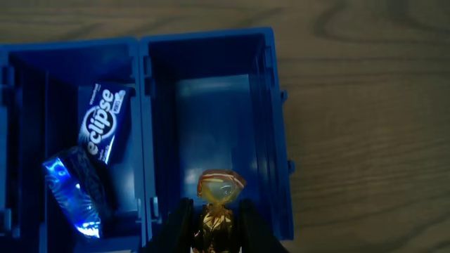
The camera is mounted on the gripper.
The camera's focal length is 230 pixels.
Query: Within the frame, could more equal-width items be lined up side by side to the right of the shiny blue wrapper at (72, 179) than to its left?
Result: Yes
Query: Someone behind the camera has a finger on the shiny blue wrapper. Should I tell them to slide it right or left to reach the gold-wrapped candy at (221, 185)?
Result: Right
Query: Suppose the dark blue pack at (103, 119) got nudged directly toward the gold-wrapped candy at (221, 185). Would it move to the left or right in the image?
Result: Right
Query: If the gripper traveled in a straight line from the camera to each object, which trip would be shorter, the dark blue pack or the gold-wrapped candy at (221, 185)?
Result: The gold-wrapped candy
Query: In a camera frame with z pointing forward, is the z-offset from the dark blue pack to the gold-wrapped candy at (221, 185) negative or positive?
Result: Negative
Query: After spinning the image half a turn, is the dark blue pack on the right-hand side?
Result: Yes
